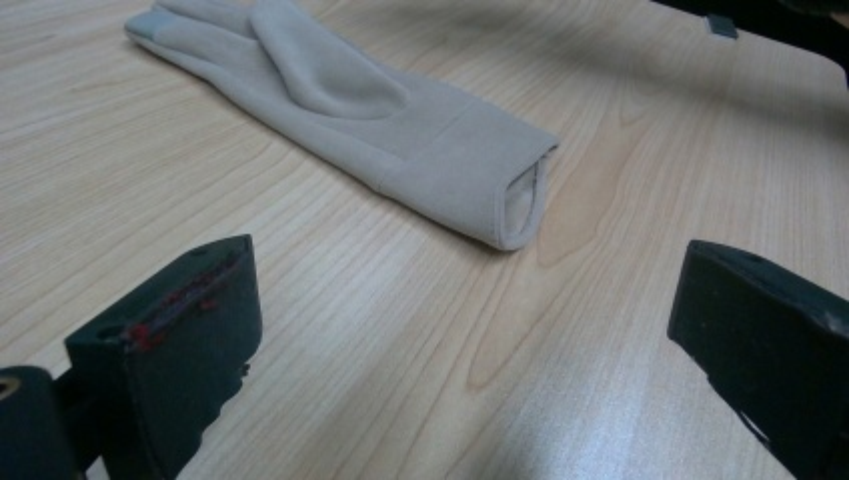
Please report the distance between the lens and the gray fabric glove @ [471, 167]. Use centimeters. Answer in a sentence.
The picture puts the gray fabric glove @ [471, 167] at a depth of 19.6 centimetres.

